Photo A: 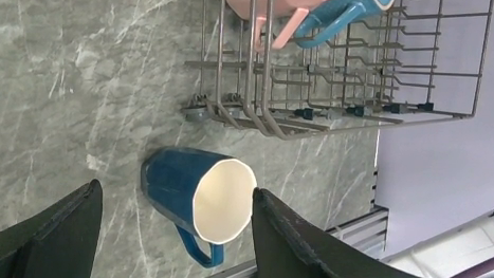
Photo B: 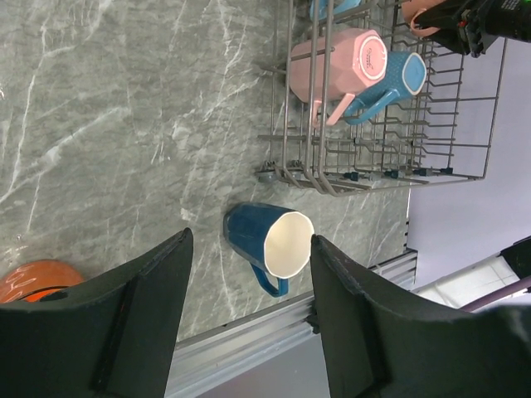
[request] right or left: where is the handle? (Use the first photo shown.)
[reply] right
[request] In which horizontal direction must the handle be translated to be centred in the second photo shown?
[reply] left
